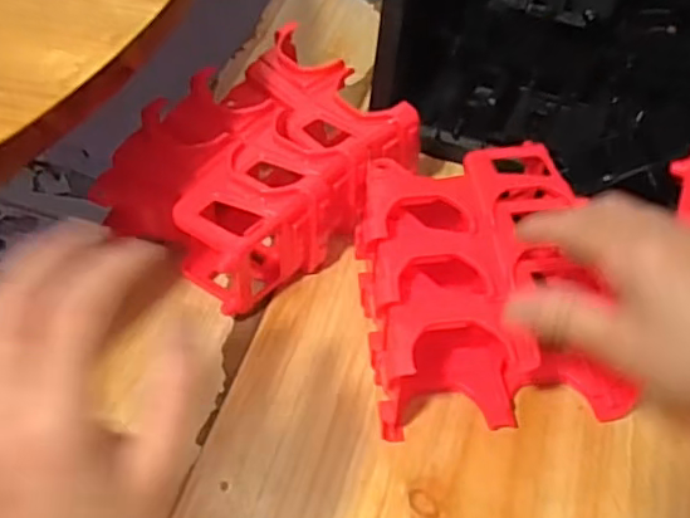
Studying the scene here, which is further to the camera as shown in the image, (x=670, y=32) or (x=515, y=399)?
(x=670, y=32)

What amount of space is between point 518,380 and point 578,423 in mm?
46

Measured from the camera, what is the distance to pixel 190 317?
472mm

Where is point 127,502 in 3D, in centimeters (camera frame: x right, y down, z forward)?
(-7.2, 8.0, 23.2)

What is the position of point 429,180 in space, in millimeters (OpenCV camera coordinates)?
(57, -53, 477)

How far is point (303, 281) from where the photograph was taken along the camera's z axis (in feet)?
1.653

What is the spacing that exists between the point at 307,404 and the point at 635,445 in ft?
0.675

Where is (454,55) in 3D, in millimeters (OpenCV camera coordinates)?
(91, -168, 582)

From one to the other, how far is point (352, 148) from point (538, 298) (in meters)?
0.199

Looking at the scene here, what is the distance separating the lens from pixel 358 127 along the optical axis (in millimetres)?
508

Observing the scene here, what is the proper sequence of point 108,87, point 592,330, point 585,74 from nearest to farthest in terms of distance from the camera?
1. point 592,330
2. point 108,87
3. point 585,74

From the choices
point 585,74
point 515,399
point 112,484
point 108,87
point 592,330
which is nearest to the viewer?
point 112,484

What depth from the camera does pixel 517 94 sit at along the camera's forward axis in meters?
0.584

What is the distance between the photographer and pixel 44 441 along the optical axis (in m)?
0.219

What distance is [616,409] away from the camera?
434 millimetres

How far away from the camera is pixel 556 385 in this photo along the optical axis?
0.459 metres

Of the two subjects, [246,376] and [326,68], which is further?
[326,68]

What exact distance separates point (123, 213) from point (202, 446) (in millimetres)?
169

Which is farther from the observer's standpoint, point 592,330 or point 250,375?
point 250,375

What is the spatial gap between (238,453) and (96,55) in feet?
0.772

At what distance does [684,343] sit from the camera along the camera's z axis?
27.9 cm

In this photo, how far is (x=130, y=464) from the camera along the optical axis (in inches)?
9.28

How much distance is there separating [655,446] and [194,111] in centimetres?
38.0
